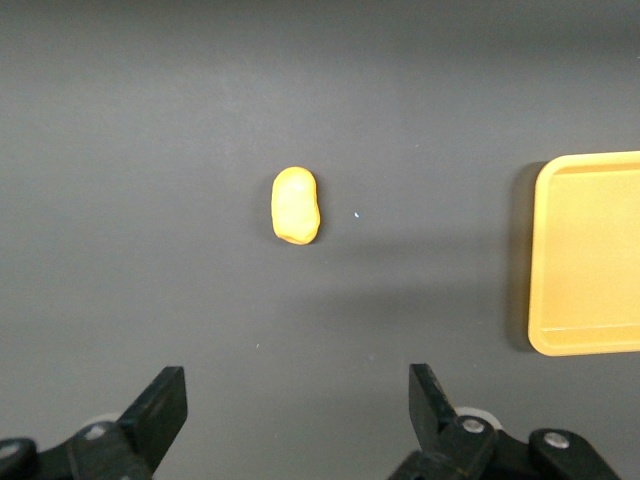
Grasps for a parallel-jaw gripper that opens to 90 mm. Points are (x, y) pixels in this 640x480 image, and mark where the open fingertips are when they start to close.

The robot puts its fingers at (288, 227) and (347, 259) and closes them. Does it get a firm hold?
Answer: No

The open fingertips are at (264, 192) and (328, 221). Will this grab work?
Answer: Yes

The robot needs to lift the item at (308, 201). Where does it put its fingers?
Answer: [[265, 205], [327, 205]]

